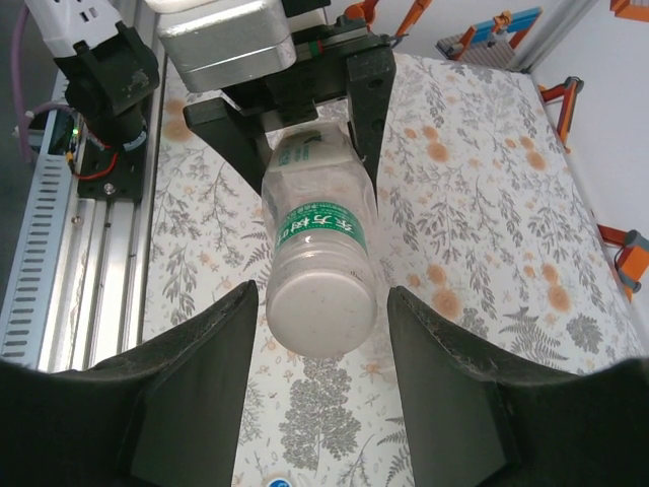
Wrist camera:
Q1. Find the true width of the white round plastic cap @ (320,314). Give it in cm. Digits only.
A1. 3.8

Q2. The white round plastic cap @ (320,314) is how far from the labelled bottle @ (318,200)? Give it in cm. Digits only.
A2. 6.5

Q3. Please compare the white round plastic cap @ (320,314) and the labelled bottle and say which is nearer to the camera.
A3. white round plastic cap

